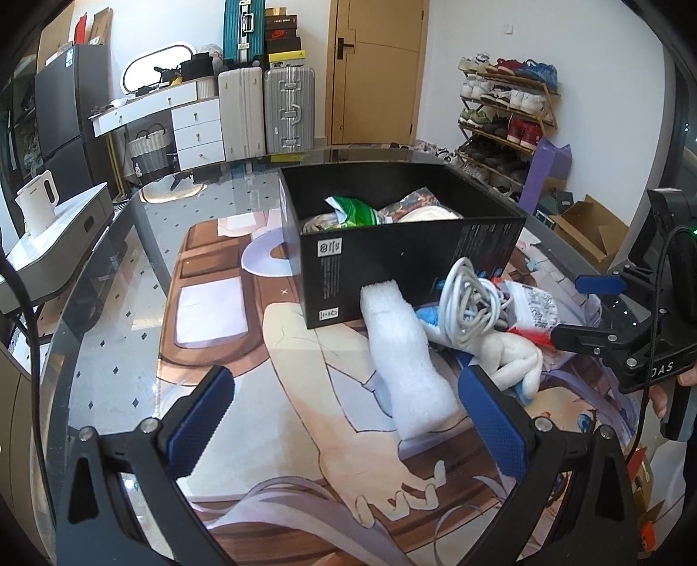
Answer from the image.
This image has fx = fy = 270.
Q: With image rows numbered from the top starting at zero, is the row number of the white foam block @ [424, 403] smaller than that of the green packet @ [354, 213]?
A: No.
Q: Sorting objects by depth in ascending order, with depth measured from the camera, which comes last, the white foam block @ [424, 403] or the green packet @ [354, 213]?
A: The green packet.
Q: If this picture were rotated 90 degrees clockwise, which of the white foam block @ [424, 403] or the green packet @ [354, 213] would be further left?
A: The white foam block.
